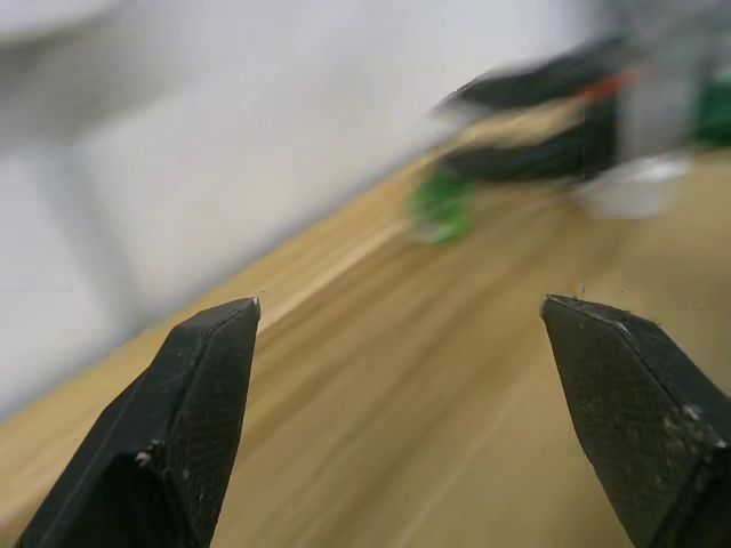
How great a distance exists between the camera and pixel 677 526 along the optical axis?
0.062m

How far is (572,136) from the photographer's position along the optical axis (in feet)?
0.794

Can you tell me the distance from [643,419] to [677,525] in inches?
0.56

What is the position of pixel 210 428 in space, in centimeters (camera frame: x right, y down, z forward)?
(-2.4, 2.4, 7.1)

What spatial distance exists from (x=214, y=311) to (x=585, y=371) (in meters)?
0.074

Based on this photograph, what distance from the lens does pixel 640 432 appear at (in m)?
0.068

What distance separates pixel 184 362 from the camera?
68 millimetres

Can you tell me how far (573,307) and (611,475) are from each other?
1.25 inches

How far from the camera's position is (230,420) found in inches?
3.15

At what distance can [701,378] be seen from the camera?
0.064 metres

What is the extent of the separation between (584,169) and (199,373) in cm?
23.9

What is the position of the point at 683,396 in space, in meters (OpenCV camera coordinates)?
(0.044, 0.017, 0.061)

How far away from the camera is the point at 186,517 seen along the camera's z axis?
6.3 cm

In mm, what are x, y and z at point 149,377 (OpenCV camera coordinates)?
(-32, 15, 67)

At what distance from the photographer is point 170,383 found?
65mm

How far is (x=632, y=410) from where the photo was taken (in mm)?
69

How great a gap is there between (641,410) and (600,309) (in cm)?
2.3
